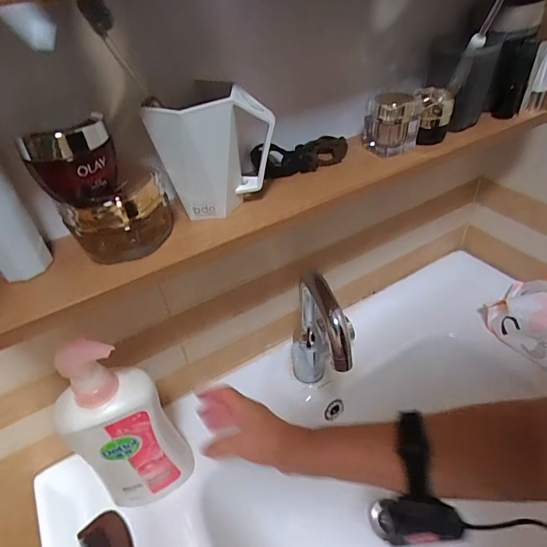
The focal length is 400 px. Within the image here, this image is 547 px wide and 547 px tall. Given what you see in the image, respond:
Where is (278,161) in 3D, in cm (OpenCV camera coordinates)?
(0.6, -12.8, 45.6)

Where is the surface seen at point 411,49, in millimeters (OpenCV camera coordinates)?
(185, -300, 534)

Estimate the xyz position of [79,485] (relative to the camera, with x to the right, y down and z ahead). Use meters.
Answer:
(-0.256, 0.278, 0.524)

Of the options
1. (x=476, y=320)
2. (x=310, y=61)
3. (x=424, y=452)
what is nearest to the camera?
(x=424, y=452)

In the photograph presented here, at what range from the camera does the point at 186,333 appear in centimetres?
55.6

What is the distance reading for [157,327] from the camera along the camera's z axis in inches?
20.36

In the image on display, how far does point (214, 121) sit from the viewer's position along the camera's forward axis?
0.316m

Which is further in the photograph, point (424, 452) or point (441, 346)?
point (441, 346)

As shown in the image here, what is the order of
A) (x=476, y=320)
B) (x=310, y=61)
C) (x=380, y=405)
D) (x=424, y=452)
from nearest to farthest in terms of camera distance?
1. (x=424, y=452)
2. (x=310, y=61)
3. (x=380, y=405)
4. (x=476, y=320)

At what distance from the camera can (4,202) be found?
0.293 metres

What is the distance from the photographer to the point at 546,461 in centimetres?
32.1

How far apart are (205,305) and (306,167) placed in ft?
0.762

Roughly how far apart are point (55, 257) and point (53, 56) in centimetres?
15.9

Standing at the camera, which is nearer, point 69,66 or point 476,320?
point 69,66

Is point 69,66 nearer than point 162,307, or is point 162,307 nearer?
point 69,66

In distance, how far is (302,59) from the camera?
50.4 cm

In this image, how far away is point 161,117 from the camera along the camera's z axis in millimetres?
308

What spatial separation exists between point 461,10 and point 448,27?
0.026 metres

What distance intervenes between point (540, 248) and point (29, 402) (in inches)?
31.24

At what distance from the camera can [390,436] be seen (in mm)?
387

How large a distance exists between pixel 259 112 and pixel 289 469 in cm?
34.1

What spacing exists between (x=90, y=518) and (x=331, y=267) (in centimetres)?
47.6

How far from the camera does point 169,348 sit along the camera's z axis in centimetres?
55.3
